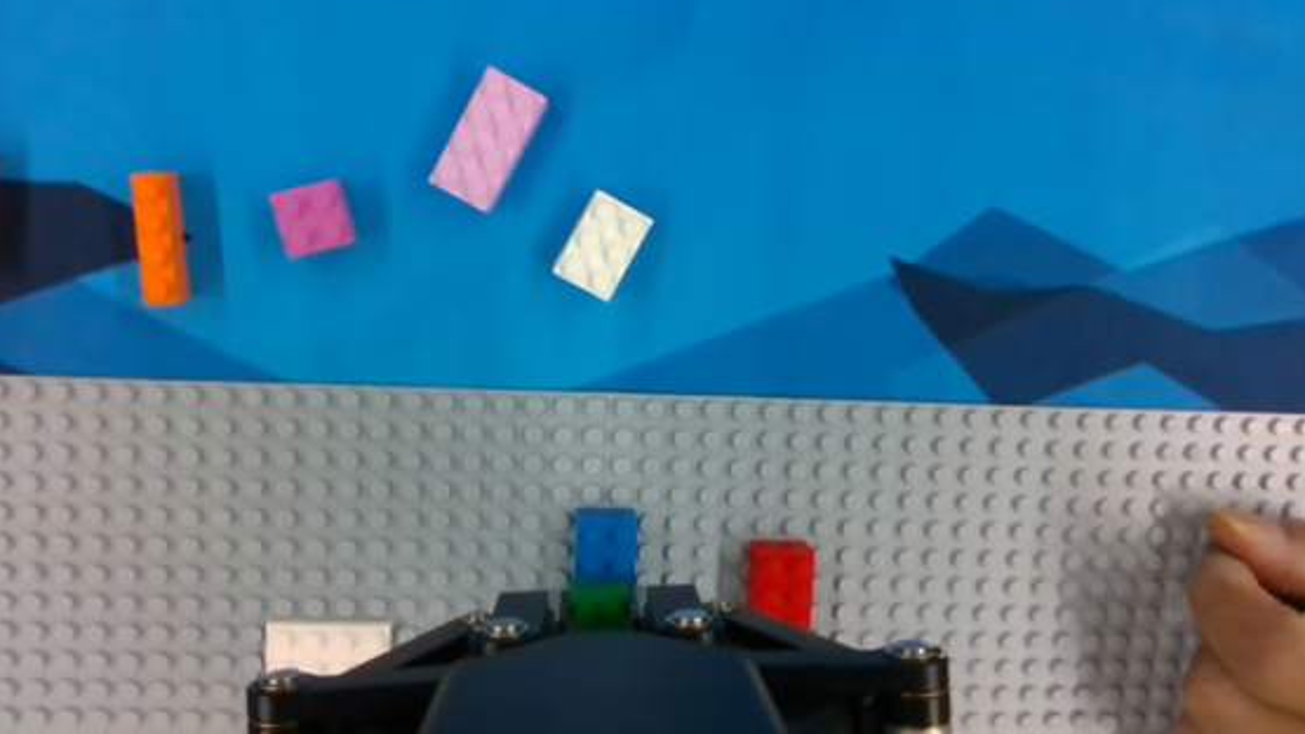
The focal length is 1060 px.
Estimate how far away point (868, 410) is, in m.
0.290
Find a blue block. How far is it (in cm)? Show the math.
Position in the image: (607, 525)
Endpoints: (578, 543), (636, 546)
Size in the image = √((636 − 578)² + (546 − 543)²) = 58 px
Physical size ≈ 1.6 cm
Depth = focal length × physical size / size in the image = 1060 × 1.6 / 58 = 29.2 cm
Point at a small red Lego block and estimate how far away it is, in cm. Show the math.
Position in the image: (779, 558)
Endpoints: (749, 583), (812, 586)
Size in the image = √((812 − 749)² + (586 − 583)²) = 63 px
Physical size ≈ 1.7 cm
Depth = focal length × physical size / size in the image = 1060 × 1.7 / 63 = 28.6 cm
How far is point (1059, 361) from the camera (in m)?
0.292
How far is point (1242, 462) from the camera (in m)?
0.300
